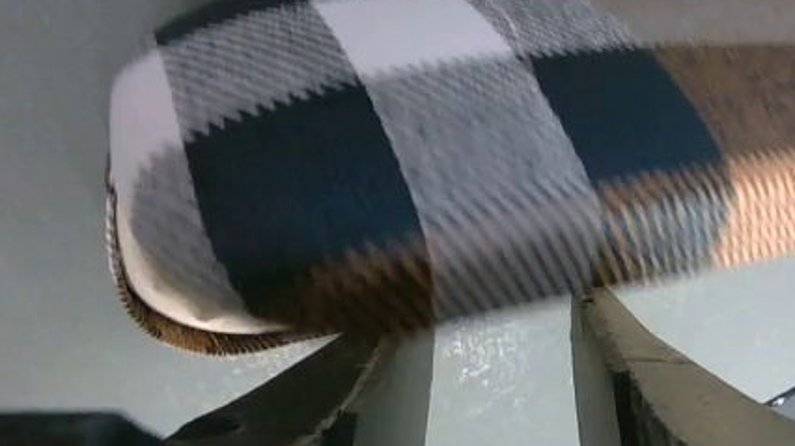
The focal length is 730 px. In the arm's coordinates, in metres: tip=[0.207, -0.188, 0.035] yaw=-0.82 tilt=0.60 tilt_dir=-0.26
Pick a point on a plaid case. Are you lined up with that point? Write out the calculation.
Plaid case: at (376, 152)
Where the gripper would land if lowered straight down: (445, 231)
Gap right in the picture ≈ -0.029 m
Gap up in the picture ≈ 0.051 m
Picture right, in the arm's axes = (cos(yaw), sin(yaw)) = (cos(-0.82), sin(-0.82)) = (0.682, -0.731)
Picture up, in the arm's axes = (-sin(yaw), cos(yaw)) = (0.731, 0.682)
Move = gap right * picture right + gap up * picture up = -0.029 * (0.682, -0.731) + 0.051 * (0.731, 0.682) = (0.018, 0.056) m
New position = tip + move = (0.207, -0.188) + (0.018, 0.056) = (0.225, -0.132) m
Length of the move = sqrt(0.018^2 + 0.056^2) = 0.059 m
Lined up (within 0.02 m)? 0.059 >= 0.02, so no
